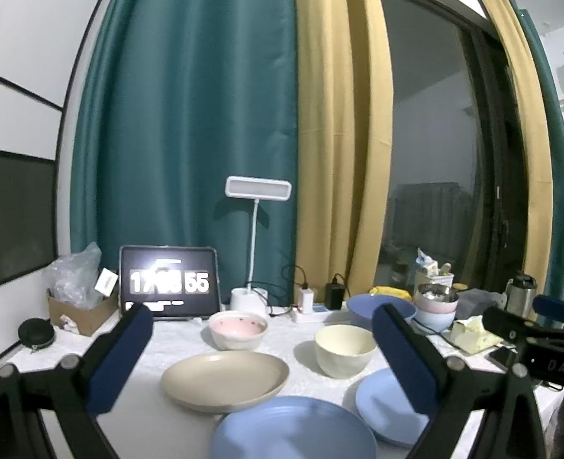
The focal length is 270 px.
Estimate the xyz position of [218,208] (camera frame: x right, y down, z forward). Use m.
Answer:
(-0.158, -0.053, 0.652)

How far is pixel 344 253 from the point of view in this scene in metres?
0.732

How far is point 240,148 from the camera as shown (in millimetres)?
633

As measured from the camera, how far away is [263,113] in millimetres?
661

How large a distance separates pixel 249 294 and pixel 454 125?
4.557 ft

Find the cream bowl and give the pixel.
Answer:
(344, 350)

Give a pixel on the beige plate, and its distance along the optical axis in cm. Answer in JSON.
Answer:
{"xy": [225, 379], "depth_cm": 38.5}

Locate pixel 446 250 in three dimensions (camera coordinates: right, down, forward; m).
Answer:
(0.946, 0.118, 1.307)

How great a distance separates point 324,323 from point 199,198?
457 millimetres

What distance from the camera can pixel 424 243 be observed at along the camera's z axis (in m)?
1.230

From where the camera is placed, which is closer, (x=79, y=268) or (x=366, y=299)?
(x=79, y=268)

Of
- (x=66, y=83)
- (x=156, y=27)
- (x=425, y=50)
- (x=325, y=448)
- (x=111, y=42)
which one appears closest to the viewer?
(x=325, y=448)

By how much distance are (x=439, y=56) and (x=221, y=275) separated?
1.629m

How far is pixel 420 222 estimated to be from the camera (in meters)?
1.220

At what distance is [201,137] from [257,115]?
0.520 ft

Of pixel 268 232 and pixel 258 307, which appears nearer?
pixel 258 307

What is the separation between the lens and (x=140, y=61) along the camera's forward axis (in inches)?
20.52

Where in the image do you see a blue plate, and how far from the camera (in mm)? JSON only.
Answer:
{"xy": [294, 450], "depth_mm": 241}

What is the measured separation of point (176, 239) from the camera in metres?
0.670

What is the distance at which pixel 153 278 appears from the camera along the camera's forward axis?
1.855ft
